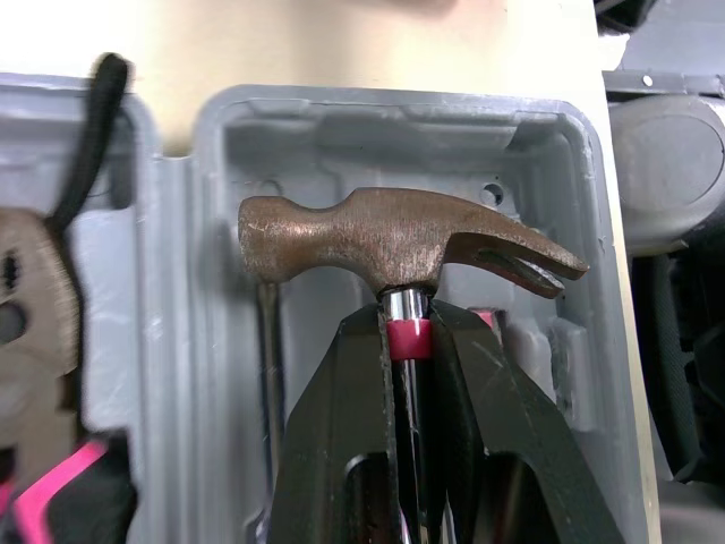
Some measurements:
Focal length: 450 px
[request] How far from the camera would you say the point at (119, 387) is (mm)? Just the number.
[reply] 103
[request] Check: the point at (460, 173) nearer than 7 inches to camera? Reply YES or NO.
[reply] YES
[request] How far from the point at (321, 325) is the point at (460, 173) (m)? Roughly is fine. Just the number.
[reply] 0.06
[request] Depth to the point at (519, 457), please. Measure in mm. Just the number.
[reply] 59
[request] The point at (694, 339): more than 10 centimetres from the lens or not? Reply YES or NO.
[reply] YES
